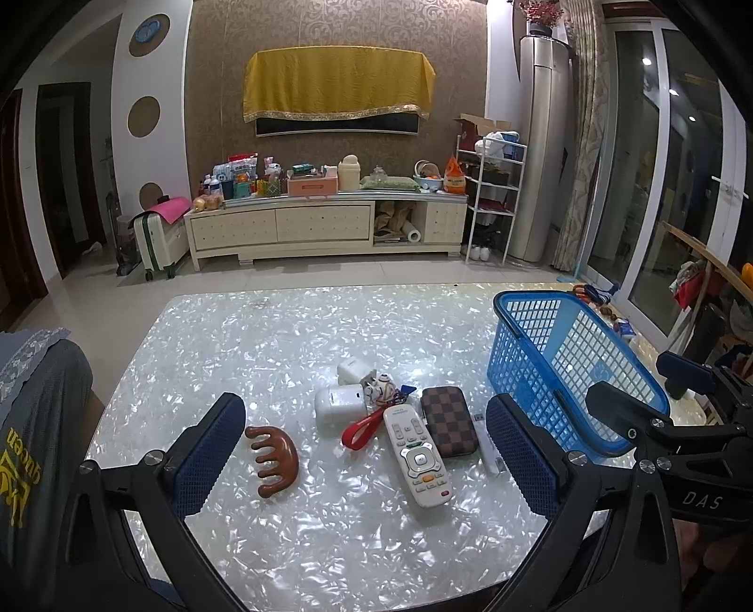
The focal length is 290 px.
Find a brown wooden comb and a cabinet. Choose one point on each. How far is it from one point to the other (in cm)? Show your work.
Brown wooden comb: pixel (273, 454), depth ≈ 29.8 cm
Cabinet: pixel (325, 226), depth ≈ 163.1 cm
Gap in the image plane ≈ 68.7 cm
Depth gap = 163.1 − 29.8 = 133.3 cm
Total distance = √(gap in the image plane² + depth gap²) = √(68.7² + 133.3²) = 150.0 cm
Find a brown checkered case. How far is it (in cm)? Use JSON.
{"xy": [447, 422], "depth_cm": 34.1}
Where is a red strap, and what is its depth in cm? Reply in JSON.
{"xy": [360, 429], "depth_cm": 32.5}
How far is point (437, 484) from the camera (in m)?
0.267
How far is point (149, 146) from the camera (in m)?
1.392
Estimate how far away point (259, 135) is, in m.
1.519
